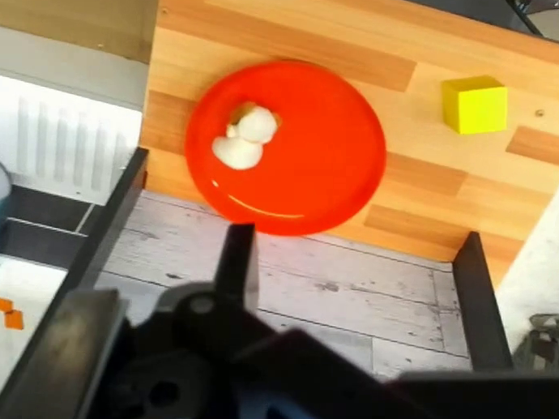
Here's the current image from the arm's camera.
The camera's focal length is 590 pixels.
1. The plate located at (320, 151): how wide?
7.3 inches
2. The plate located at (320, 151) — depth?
22.1 inches
